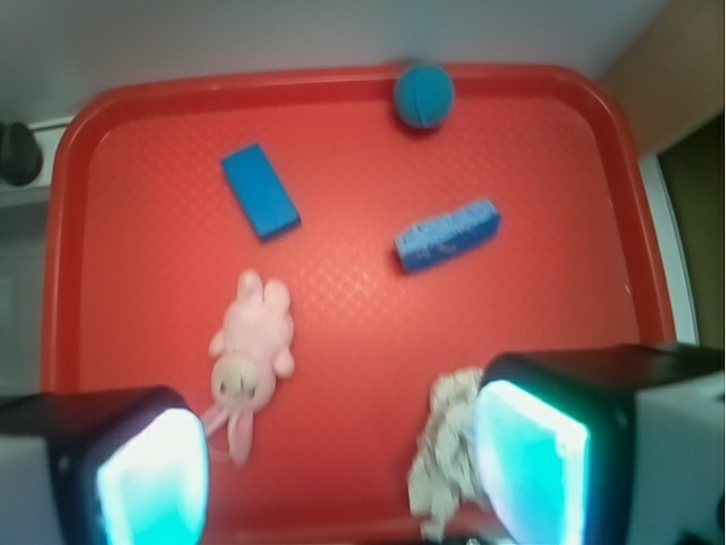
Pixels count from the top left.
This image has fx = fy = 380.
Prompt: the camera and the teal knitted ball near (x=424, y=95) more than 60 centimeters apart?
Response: No.

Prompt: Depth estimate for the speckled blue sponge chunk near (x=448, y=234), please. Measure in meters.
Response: 0.229 meters.

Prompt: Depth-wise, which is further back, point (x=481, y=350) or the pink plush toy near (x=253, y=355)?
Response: Point (x=481, y=350) lies farther out.

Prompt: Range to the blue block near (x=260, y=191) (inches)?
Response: The camera is 9.5 inches from the blue block near (x=260, y=191).

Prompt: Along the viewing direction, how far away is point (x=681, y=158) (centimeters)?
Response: I'd estimate 26.1 centimeters.

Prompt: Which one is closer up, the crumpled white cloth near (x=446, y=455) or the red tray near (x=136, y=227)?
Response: Pretty sure it's the crumpled white cloth.

